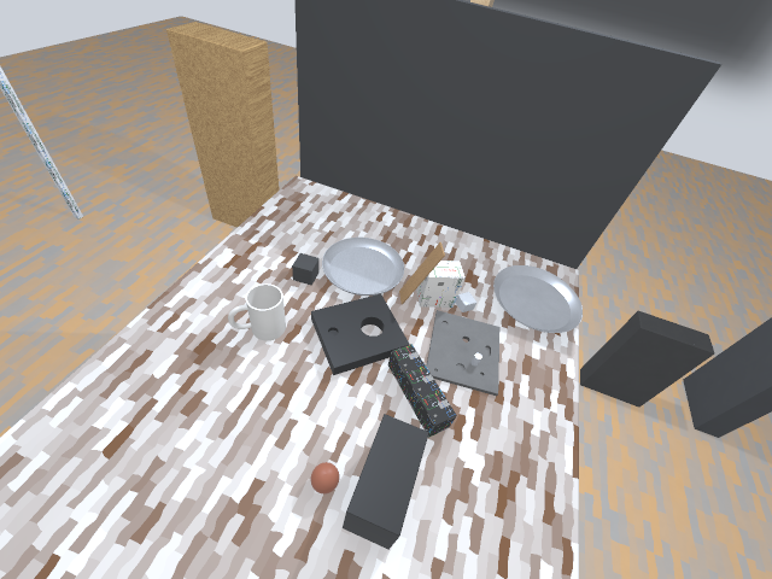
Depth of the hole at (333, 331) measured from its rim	1.0 cm
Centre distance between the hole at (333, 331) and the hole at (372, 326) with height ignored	8.0 cm
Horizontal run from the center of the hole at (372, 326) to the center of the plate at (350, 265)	18.7 cm
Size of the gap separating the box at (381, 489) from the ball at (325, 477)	2.9 cm
